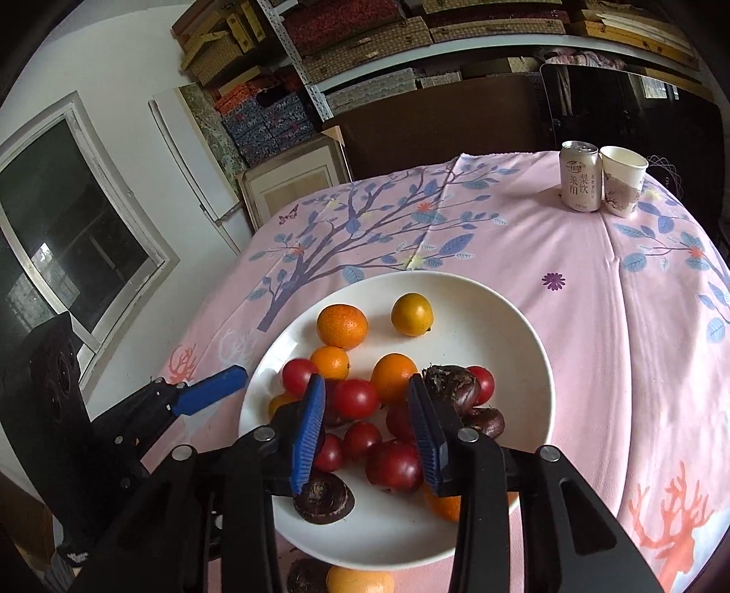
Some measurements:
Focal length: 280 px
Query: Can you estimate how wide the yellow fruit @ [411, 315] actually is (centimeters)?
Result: 3.6
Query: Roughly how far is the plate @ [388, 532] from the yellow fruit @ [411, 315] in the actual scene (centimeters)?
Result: 17.3
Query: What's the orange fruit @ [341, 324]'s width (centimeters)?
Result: 4.6
